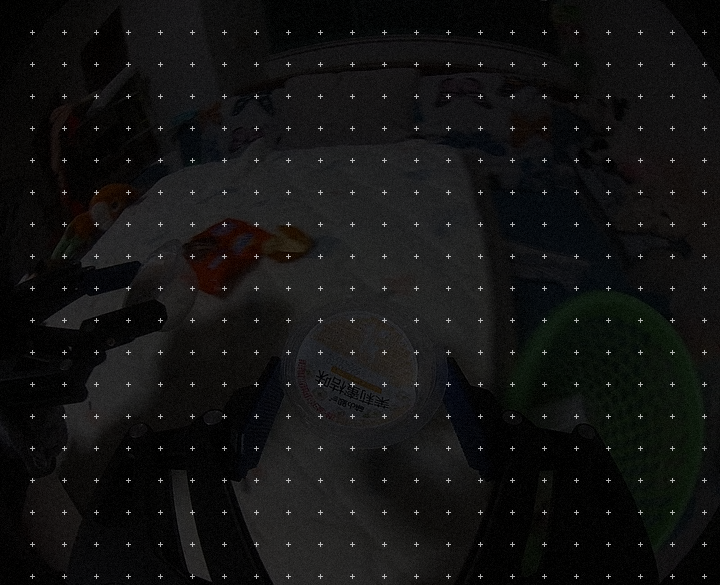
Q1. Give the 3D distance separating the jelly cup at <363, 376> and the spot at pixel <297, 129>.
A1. 117.5 centimeters

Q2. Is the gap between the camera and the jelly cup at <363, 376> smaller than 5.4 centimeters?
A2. No

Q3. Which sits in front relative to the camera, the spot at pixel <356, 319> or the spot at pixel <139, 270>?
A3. The spot at pixel <356, 319>

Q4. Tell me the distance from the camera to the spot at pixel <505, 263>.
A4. 25.9 centimeters

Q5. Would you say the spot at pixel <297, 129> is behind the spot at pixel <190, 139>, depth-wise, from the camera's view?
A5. No

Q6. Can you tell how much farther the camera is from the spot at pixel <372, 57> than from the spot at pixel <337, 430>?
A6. 120.5 centimeters

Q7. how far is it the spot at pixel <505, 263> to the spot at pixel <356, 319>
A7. 20.6 centimeters

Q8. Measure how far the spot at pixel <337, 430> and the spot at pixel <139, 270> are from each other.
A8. 17.8 centimeters

